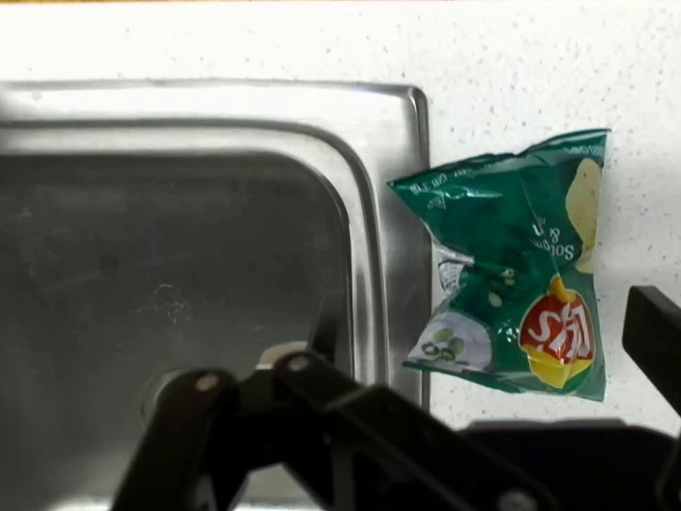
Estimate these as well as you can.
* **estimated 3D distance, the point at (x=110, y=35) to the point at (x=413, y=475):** 29.6 cm
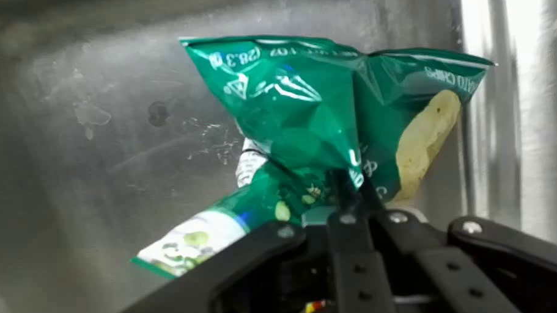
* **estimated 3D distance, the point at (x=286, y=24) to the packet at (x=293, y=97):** 22.4 cm
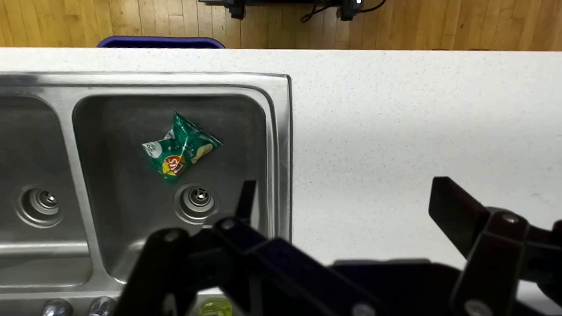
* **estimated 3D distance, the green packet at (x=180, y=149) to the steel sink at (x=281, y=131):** 23.3 cm
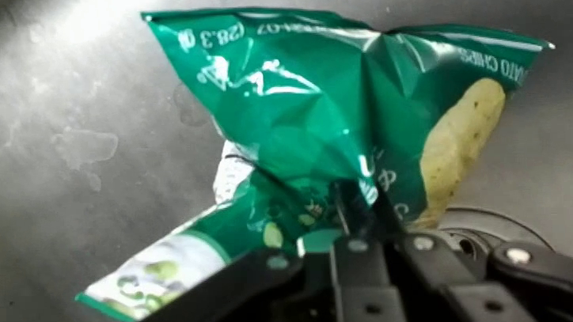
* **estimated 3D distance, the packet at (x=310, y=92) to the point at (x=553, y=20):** 15.2 cm
